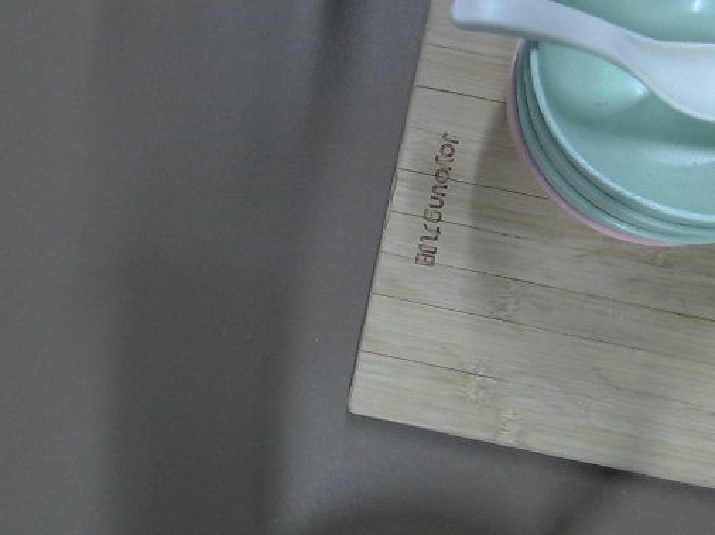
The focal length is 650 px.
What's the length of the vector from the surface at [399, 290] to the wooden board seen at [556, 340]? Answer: 8.6 centimetres
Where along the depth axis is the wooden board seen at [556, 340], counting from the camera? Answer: 34.7 centimetres
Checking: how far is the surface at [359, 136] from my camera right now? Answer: 35.5 centimetres
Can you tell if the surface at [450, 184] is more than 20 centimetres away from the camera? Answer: yes
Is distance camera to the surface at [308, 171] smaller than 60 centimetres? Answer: yes
